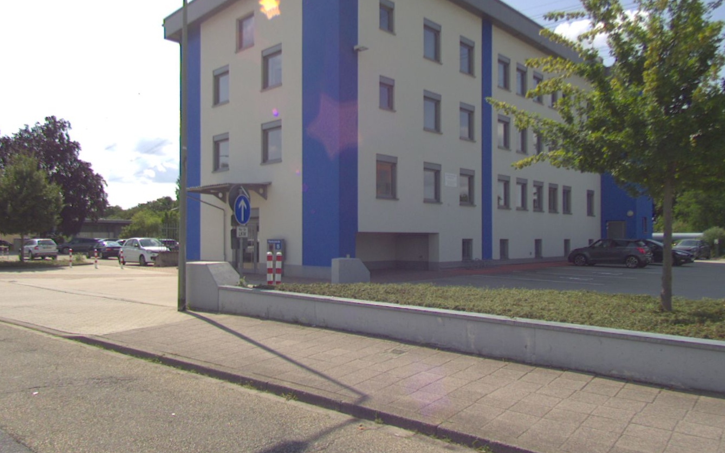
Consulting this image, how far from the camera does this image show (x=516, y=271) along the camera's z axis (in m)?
23.4

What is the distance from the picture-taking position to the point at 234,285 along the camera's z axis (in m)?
9.86

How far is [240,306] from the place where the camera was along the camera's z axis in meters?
9.81

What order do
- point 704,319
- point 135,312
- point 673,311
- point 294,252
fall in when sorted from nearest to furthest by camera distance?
point 704,319
point 673,311
point 135,312
point 294,252

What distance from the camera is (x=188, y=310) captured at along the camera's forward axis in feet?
32.5

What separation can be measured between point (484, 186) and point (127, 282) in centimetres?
1711

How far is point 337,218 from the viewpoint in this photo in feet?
63.7

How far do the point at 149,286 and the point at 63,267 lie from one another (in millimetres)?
11949

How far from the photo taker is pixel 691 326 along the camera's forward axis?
571 centimetres

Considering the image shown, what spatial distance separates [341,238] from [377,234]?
19.2ft

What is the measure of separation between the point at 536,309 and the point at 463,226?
62.6 feet

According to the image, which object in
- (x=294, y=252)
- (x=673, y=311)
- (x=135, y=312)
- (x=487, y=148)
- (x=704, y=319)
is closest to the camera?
(x=704, y=319)

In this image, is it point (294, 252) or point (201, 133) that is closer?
point (294, 252)

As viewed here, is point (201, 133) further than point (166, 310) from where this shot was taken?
Yes

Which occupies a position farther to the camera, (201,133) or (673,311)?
(201,133)

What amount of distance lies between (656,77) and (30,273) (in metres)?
23.5

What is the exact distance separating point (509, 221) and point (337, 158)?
12.8 metres

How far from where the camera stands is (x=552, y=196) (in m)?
33.7

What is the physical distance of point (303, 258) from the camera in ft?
67.6

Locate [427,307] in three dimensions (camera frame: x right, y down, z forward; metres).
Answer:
(0.85, 1.04, 7.22)

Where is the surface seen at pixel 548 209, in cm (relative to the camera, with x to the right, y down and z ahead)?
(1066, -96, 3231)

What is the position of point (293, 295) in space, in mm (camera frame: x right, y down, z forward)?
(-1144, 1114, 8871)

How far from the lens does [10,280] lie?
18333 mm
